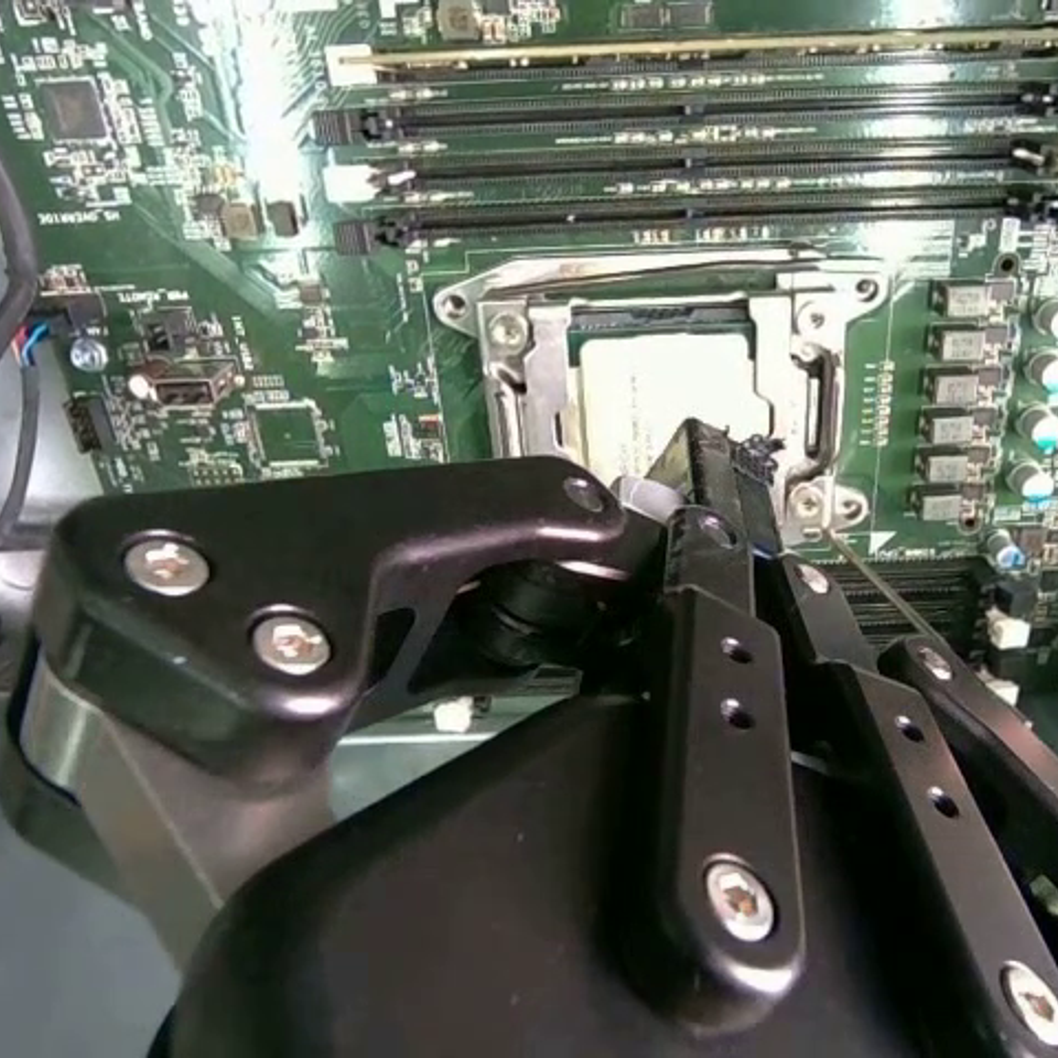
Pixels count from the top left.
<question>How much is the width of the chip at pixel 73,115?</question>
<answer>1.2 cm</answer>
<question>What distance is the chip at pixel 73,115 from the camera at?</question>
<answer>18.0 cm</answer>
